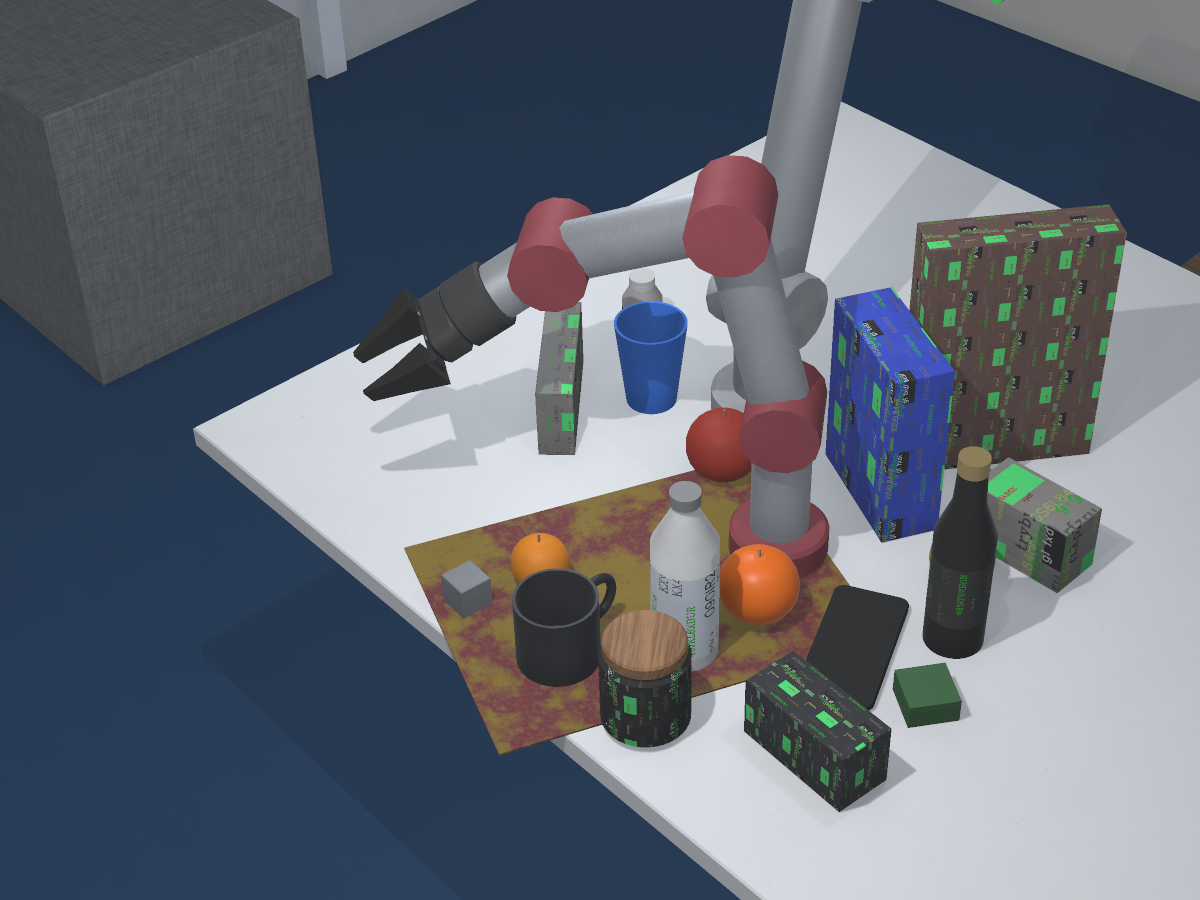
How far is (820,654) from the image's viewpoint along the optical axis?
195.4cm

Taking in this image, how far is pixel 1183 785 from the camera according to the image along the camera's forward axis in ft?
6.001

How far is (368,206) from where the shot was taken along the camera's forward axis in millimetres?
4303

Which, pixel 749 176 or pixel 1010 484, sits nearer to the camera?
pixel 749 176

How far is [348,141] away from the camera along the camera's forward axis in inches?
177.74

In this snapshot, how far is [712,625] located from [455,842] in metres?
1.151

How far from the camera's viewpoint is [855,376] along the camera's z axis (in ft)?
6.764

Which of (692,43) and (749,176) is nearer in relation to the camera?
(749,176)

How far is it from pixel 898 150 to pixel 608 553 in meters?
0.884

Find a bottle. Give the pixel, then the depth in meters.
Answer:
(688, 571), 1.867 meters

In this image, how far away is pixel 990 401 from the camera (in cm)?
212.8

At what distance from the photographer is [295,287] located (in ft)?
13.282

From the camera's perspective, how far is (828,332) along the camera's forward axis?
7.807 ft

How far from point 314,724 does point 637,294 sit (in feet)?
3.762

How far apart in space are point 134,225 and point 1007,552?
84.54 inches

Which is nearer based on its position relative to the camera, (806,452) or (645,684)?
(645,684)

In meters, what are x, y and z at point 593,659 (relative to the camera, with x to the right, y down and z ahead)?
(-0.006, 0.202, 1.943)

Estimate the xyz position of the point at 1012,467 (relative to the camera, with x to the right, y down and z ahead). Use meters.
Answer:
(0.423, 0.018, 2.061)
